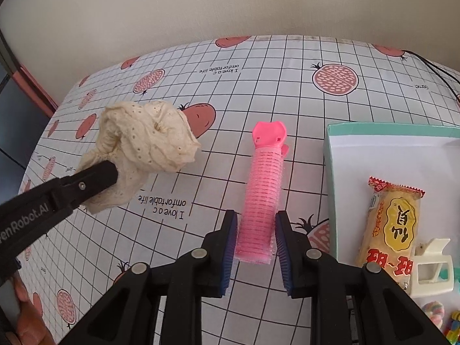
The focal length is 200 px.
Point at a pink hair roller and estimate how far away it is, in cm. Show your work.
Position in the image: (269, 135)
Endpoints: (246, 189), (279, 193)
Apparent size = √((279 - 246)² + (193 - 189)²) = 33 px
Actual size ≈ 2.4 cm
Depth = focal length · actual size / apparent size = 200 · 2.4 / 33 = 14.5 cm
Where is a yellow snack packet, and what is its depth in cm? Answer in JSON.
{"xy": [393, 215], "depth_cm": 11.7}
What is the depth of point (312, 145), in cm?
19.6
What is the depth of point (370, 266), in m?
0.07
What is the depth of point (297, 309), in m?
0.13
